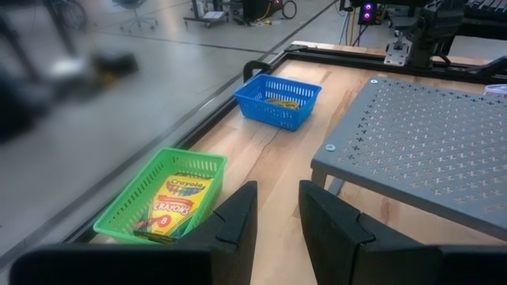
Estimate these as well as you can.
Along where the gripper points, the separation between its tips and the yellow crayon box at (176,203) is 0.197 m.
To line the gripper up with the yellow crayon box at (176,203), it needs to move 0.117 m left.
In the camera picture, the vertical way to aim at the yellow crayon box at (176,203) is down.
